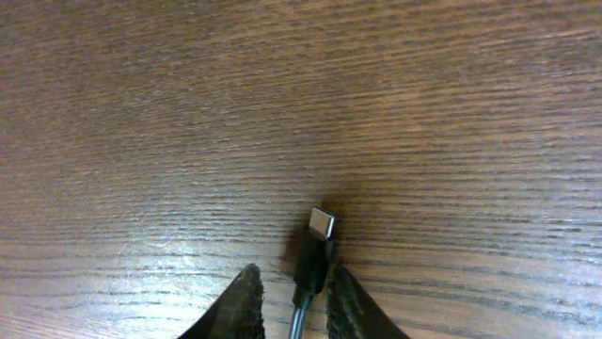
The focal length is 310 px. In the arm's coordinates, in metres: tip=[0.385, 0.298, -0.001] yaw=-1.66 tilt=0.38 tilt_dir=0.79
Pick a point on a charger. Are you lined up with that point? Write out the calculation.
Charger: pixel (318, 234)
Going straight down, the gripper lands at: (299, 277)
Offset right in the image: about 0.006 m
Offset up in the image: about 0.014 m
Image right, in the arm's axes = (cos(yaw), sin(yaw)) = (cos(-1.66), sin(-1.66)) = (-0.089, -0.996)
Image up, in the arm's axes = (-sin(yaw), cos(yaw)) = (0.996, -0.089)
Move = offset right * image right + offset up * image up = 0.006 * (-0.089, -0.996) + 0.014 * (0.996, -0.089) = (0.013, -0.007) m
Target = tip + move = (0.385, 0.298) + (0.013, -0.007) = (0.398, 0.291) m
Length of the move = sqrt(0.013^2 + (-0.007)^2) = 0.015 m
Lined up (within 0.02 m)? 0.015 < 0.02, so yes
